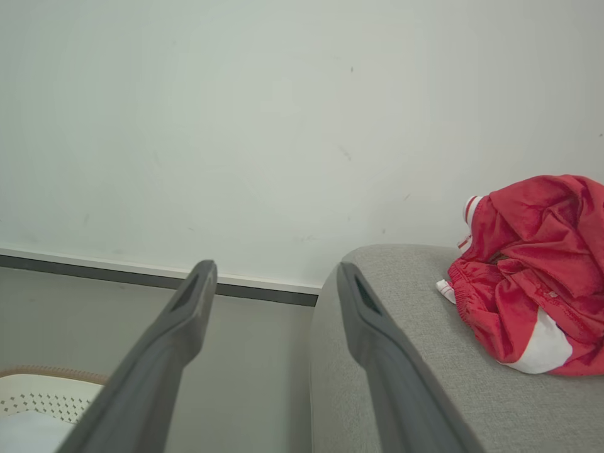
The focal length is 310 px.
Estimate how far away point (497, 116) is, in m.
0.609
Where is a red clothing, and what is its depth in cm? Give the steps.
Position in the image: (558, 283)
Edges: (559, 175), (559, 374)
Size in pixels = 374 − 175 = 199 px
Actual size ≈ 18.3 cm
Depth = focal length × actual size ÷ size in pixels = 310 × 18.3 ÷ 199 = 28.5 cm
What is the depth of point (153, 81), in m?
0.629
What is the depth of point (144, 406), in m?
0.061
